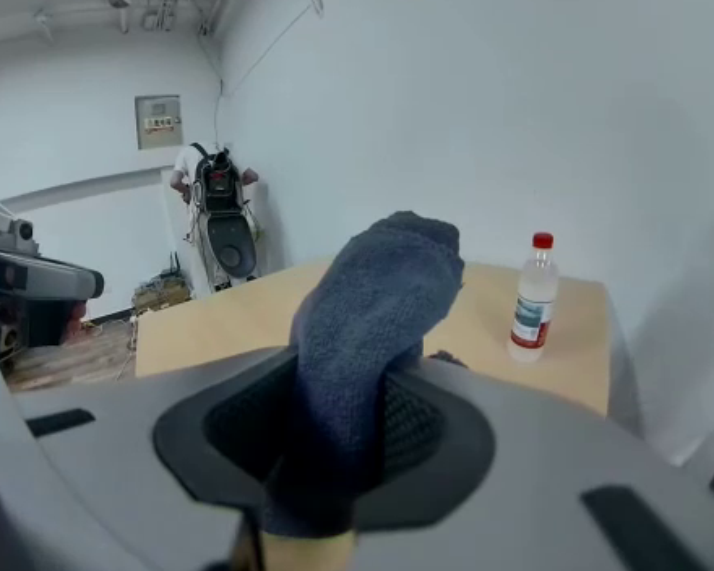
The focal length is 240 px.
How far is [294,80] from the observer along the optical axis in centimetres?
114.9

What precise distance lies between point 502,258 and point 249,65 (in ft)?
7.743

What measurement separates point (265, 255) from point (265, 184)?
69.3 centimetres

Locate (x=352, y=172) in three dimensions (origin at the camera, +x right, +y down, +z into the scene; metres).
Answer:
(-0.011, -0.556, 1.127)

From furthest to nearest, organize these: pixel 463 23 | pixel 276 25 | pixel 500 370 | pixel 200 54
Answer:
pixel 200 54
pixel 276 25
pixel 463 23
pixel 500 370

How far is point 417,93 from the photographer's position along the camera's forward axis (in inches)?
29.30

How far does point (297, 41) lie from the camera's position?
39.54 inches

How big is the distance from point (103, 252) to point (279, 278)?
2.297 m

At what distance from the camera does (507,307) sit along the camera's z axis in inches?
23.14

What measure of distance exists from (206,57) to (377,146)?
2.769m

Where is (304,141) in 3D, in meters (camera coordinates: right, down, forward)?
(-0.311, -0.869, 1.292)

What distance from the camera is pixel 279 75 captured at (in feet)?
4.001

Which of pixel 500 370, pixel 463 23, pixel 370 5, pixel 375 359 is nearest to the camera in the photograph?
pixel 375 359

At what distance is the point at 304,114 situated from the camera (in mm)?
1204

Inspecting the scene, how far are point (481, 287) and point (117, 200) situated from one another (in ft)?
9.678

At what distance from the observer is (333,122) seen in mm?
1086

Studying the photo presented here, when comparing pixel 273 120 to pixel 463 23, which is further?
pixel 273 120

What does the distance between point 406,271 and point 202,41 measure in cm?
361.9

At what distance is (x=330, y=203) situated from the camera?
4.329ft

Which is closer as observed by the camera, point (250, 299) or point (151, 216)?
point (250, 299)

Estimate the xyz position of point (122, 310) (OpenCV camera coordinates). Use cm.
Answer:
(-236.3, 39.8, 190.2)

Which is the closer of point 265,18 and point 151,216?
point 265,18

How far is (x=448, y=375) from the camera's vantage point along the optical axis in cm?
8.9
